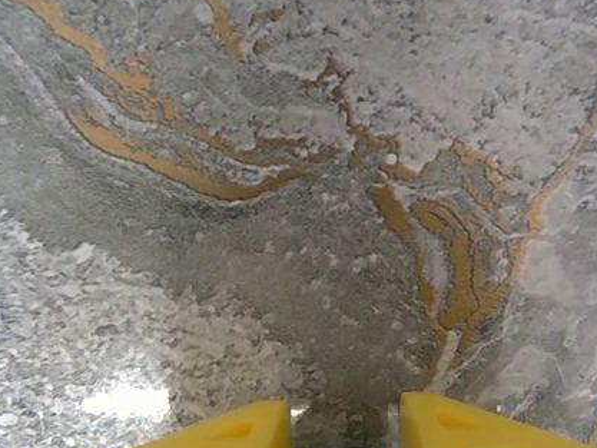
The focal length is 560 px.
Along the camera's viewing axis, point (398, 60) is 8cm out.
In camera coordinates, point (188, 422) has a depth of 10cm.
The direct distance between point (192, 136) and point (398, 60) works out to 3cm.
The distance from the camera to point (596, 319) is 9cm.
